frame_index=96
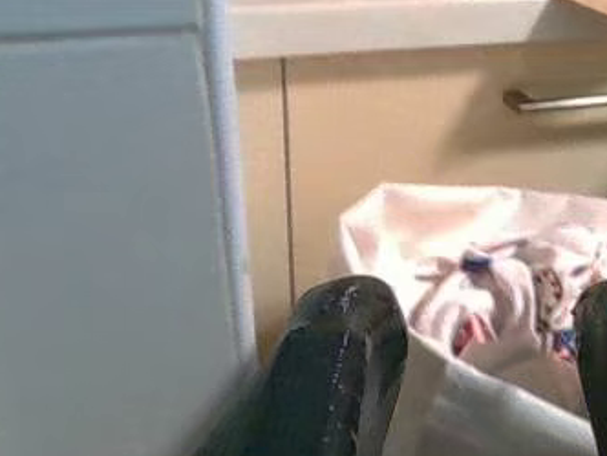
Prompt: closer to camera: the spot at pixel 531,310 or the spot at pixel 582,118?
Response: The spot at pixel 531,310.

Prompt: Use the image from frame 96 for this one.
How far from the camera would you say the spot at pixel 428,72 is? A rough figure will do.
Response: 563 mm.

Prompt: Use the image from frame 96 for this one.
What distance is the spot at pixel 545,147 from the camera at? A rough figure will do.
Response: 625 mm.

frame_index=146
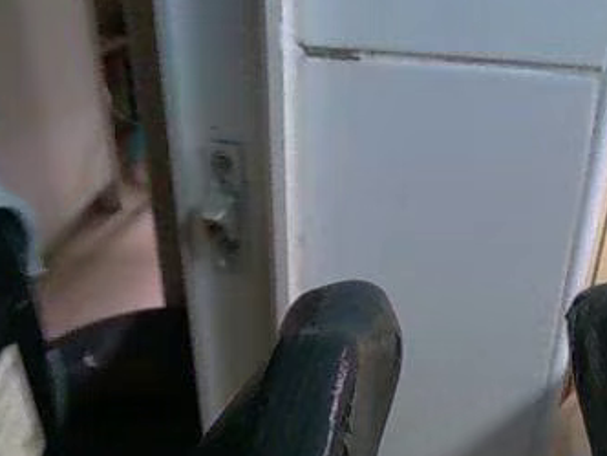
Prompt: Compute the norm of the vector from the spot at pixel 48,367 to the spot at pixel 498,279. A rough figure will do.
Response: 184 mm.

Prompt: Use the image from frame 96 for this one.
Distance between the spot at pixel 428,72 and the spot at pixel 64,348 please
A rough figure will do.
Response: 356 mm.

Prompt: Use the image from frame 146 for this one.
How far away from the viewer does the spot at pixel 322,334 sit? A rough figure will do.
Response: 79 mm.

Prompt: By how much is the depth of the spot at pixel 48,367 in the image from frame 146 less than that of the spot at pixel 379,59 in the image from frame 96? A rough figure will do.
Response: 262 mm.

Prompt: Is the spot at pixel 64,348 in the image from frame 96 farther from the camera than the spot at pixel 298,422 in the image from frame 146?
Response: Yes.

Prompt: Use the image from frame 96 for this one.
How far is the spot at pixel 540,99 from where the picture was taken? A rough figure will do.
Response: 589 mm.

